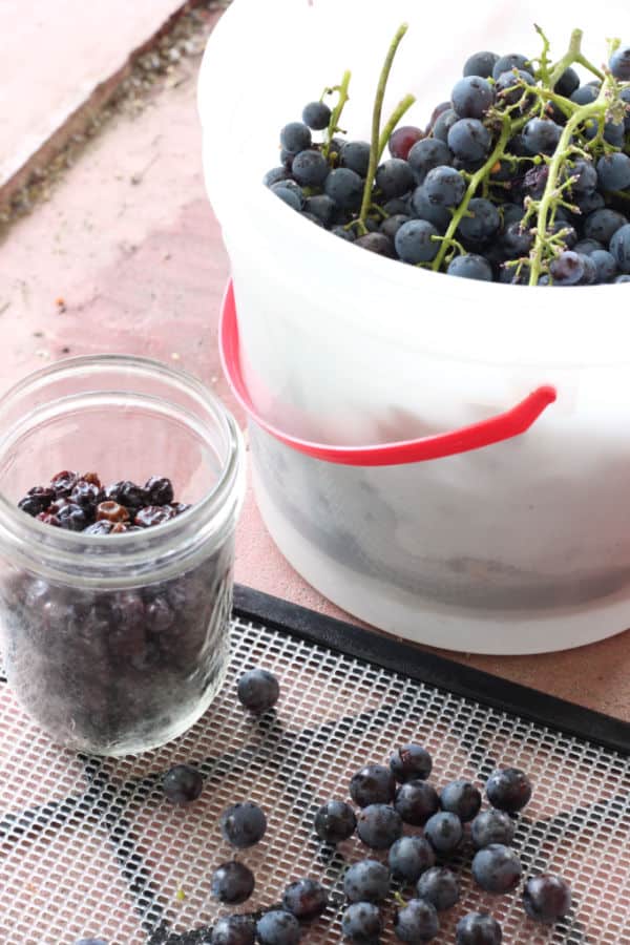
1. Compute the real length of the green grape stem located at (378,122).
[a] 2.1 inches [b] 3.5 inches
b
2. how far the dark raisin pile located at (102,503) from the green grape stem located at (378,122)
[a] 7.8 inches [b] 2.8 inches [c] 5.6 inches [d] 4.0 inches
a
